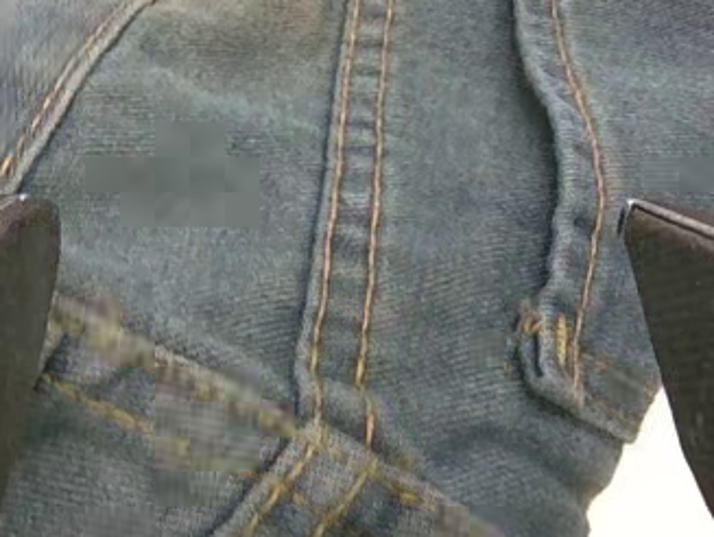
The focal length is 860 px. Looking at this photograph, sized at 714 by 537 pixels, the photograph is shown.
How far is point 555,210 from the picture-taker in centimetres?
14.9

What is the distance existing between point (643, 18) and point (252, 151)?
0.086 metres

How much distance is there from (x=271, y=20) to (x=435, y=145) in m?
0.039

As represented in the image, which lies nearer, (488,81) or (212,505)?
(212,505)

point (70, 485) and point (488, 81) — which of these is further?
point (488, 81)

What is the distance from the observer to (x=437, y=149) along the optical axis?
0.153 metres

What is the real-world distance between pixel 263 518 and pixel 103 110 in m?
0.067

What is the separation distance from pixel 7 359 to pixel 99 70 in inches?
2.74

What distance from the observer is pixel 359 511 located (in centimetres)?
12.1

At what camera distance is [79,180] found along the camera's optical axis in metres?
0.129

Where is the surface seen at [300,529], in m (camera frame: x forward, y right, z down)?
(0.118, -0.008, 0.035)

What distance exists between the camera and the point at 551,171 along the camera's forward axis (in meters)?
0.154

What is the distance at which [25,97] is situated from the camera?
5.06 inches

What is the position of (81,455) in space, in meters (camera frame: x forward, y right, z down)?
(0.113, -0.036, 0.024)

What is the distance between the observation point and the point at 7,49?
0.131 metres

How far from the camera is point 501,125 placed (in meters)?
0.158

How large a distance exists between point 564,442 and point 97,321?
7.2cm

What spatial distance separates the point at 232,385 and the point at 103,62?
58 mm

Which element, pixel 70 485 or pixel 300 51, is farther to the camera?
pixel 300 51

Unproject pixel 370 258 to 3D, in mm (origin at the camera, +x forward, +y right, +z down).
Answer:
(140, 2, -2)

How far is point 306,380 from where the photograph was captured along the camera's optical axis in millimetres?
127
